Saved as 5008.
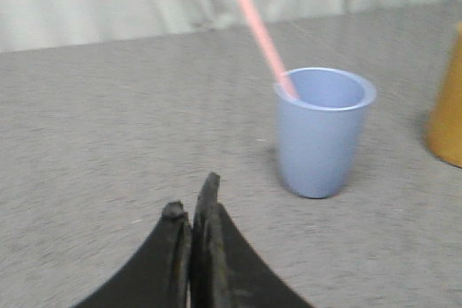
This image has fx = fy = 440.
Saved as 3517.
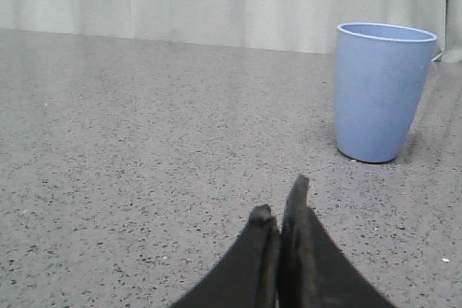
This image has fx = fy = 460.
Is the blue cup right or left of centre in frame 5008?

Right

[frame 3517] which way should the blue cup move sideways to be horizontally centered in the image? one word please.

Left

